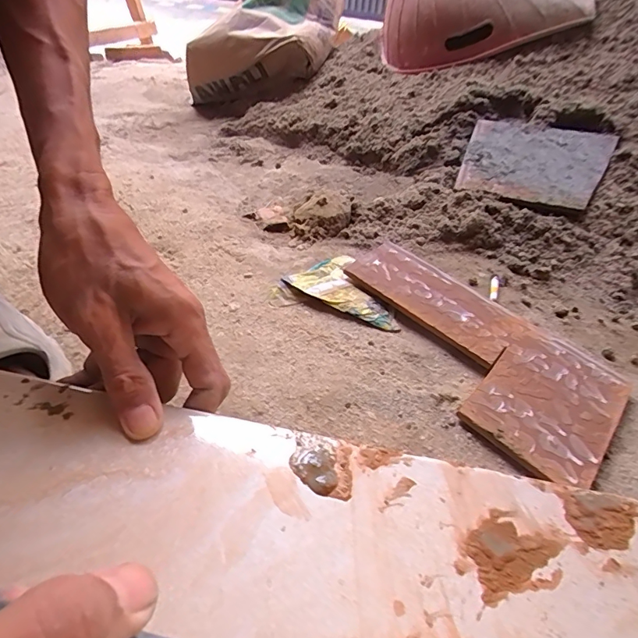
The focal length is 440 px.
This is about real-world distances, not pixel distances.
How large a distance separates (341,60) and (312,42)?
2.84 inches

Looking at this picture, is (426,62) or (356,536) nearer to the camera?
(356,536)

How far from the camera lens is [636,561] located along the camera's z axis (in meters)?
0.217

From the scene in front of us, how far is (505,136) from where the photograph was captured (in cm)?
69.7

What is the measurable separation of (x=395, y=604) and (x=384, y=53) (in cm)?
103.1

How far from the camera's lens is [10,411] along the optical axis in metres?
0.253

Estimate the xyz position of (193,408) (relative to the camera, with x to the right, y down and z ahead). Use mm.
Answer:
(-77, 54, 266)

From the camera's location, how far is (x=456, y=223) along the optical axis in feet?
1.945

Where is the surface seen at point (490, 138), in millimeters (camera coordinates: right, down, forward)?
(276, -291, 705)

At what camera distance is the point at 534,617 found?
0.646 feet

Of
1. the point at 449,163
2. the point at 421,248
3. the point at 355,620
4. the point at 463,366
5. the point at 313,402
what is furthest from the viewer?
the point at 449,163

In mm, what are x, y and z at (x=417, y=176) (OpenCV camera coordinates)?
(153, -220, 676)

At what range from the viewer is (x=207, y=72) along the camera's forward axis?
1009 millimetres

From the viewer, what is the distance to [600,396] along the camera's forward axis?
0.407m

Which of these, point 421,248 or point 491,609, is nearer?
point 491,609

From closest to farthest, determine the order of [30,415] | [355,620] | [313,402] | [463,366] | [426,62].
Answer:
[355,620], [30,415], [313,402], [463,366], [426,62]

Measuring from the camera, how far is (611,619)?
0.198 metres

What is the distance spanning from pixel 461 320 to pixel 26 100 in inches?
16.06

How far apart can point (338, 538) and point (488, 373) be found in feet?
0.845

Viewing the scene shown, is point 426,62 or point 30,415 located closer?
point 30,415

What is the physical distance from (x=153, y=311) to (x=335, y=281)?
0.920ft

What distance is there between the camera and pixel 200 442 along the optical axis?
0.812ft

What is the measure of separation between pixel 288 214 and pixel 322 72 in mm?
488
